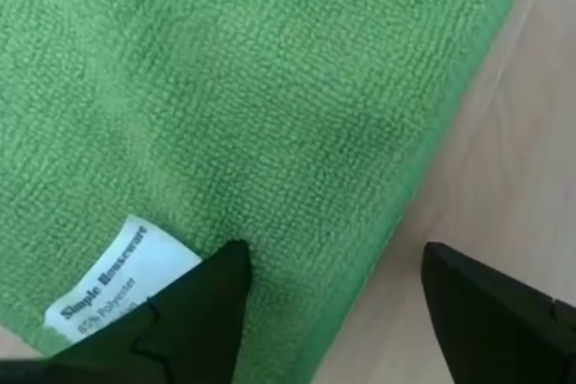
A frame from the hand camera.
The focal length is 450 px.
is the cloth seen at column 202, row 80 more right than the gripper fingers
no
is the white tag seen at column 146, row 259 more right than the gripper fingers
no
